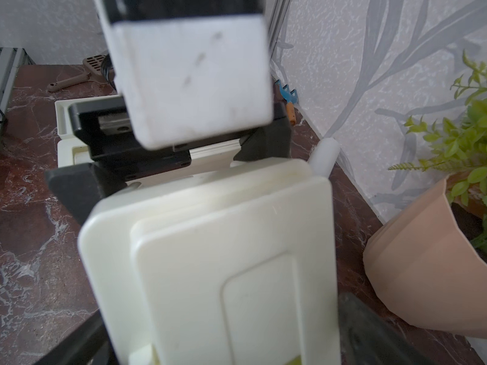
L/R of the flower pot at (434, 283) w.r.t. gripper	right
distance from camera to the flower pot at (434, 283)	26.1 cm
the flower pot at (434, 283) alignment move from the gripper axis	25.8 cm to the right / 13.5 cm down
